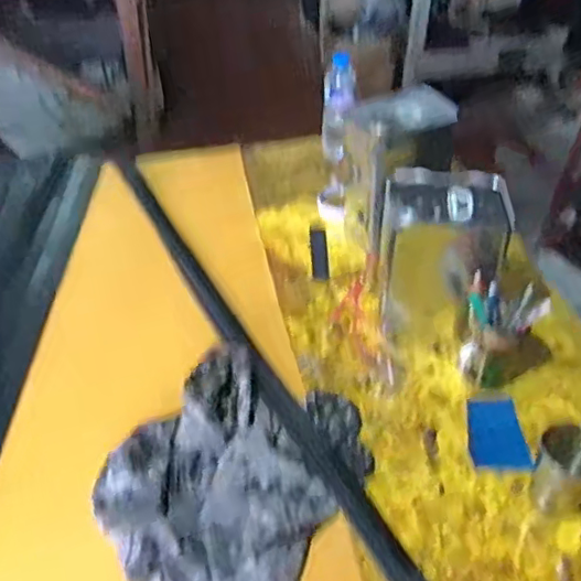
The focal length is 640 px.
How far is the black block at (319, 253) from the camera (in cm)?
110.0
